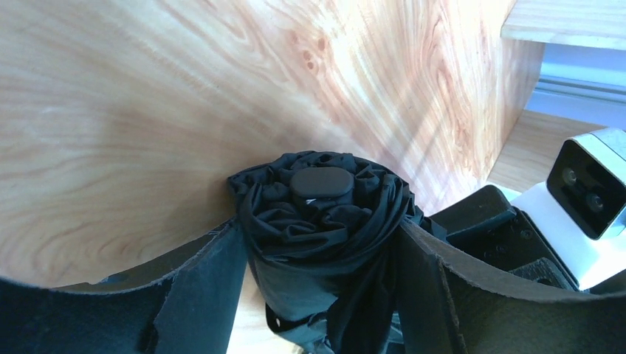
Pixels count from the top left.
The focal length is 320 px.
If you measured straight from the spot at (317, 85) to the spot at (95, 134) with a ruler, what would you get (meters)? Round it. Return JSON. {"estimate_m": 0.10}
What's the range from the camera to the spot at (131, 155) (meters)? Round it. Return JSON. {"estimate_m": 0.10}
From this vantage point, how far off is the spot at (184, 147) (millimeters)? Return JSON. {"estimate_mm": 114}
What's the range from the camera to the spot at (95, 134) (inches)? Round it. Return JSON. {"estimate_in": 4}
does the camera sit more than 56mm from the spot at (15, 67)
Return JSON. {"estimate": true}
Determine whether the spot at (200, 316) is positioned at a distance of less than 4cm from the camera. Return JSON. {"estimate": false}
